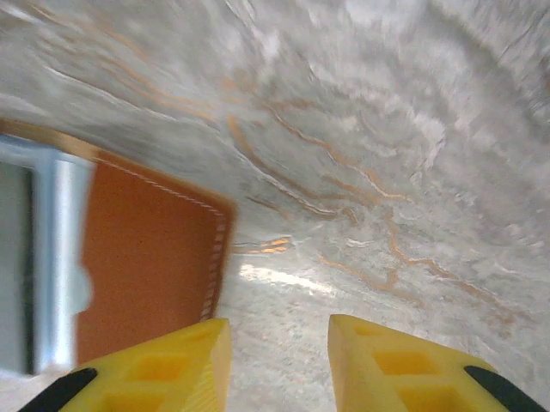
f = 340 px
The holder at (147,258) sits 13 cm from the camera.
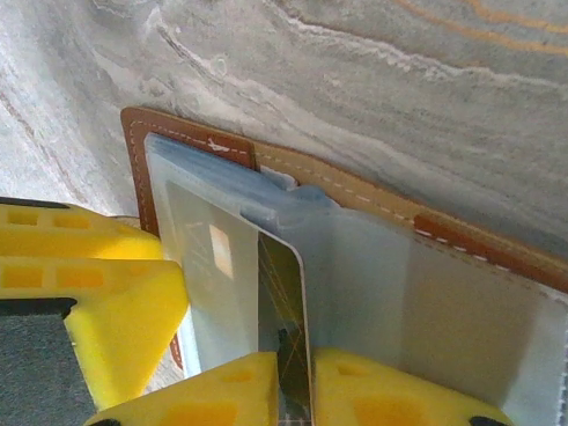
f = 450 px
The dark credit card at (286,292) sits 9 cm from the camera.
